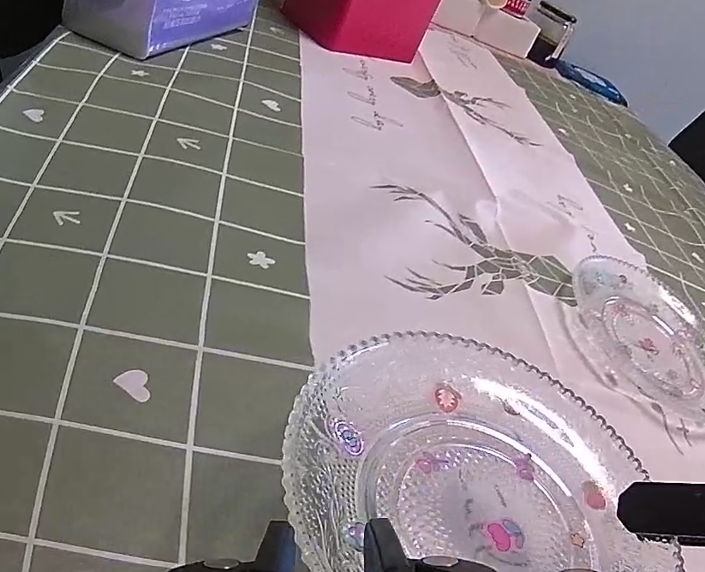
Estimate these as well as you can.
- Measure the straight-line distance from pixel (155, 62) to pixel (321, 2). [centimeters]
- Around 22.8 cm
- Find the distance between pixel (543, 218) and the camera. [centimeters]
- Around 48.5 cm
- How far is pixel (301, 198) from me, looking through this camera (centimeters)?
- Around 38.1 cm
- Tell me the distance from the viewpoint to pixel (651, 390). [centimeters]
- Around 37.0 cm
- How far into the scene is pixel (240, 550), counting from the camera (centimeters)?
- Around 20.0 cm
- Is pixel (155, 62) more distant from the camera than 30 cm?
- Yep
